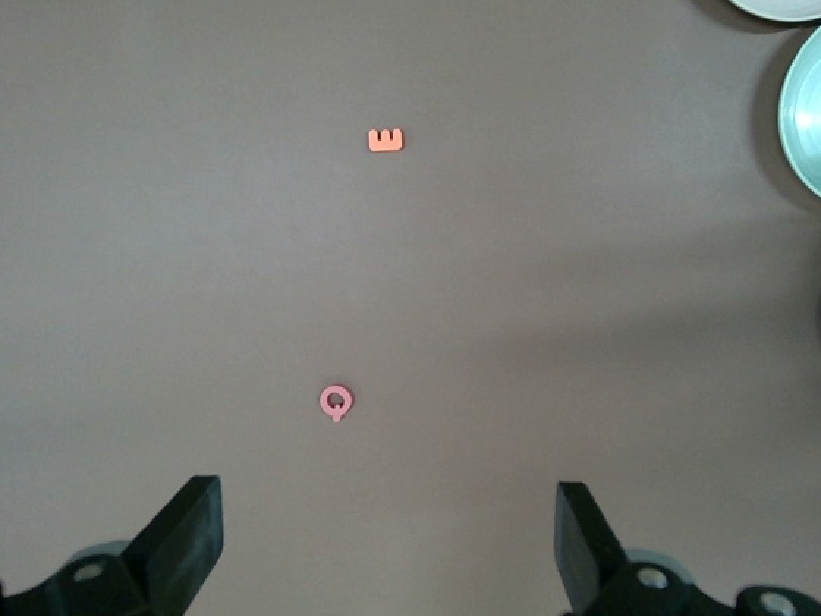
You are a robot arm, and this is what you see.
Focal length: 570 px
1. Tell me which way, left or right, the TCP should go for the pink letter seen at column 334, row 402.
left
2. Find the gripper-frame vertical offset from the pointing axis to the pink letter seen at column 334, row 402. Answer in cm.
down 8.9 cm
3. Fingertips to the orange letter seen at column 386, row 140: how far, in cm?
approx. 44.7 cm
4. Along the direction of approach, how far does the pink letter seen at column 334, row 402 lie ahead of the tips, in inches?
approx. 16.7 in
